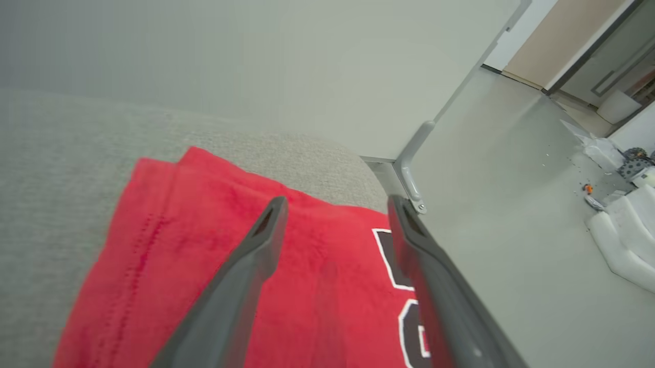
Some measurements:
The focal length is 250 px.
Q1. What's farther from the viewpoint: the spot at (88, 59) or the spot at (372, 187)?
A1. spot at (88, 59)

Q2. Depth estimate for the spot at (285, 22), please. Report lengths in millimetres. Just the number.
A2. 448

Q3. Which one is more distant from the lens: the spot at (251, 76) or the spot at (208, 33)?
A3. spot at (251, 76)

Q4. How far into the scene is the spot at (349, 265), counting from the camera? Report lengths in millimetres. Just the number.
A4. 141

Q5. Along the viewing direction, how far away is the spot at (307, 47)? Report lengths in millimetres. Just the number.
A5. 490

